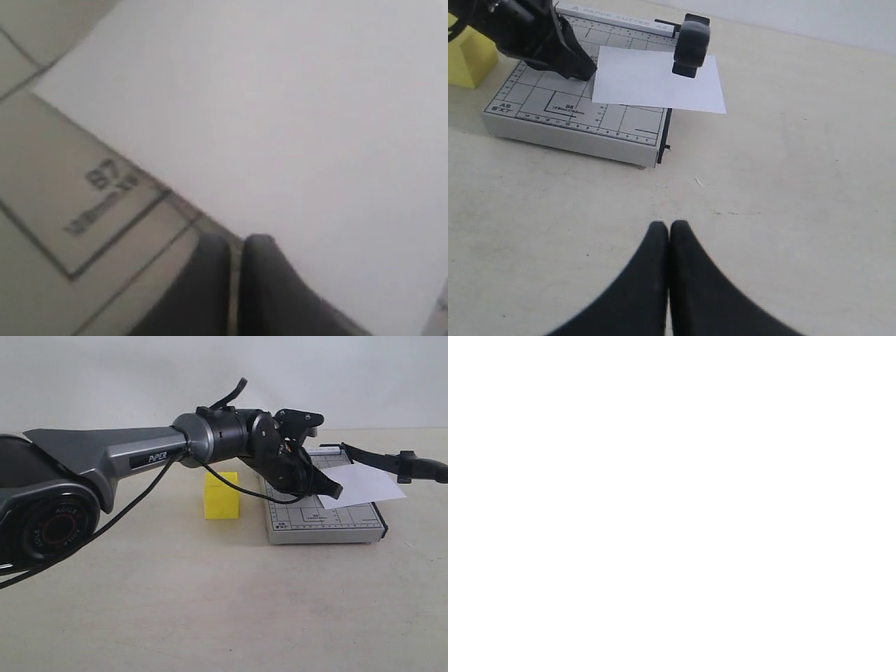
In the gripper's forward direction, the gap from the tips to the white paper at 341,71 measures 5.0cm.
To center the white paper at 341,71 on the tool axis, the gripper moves 2.4cm right and 3.8cm up.
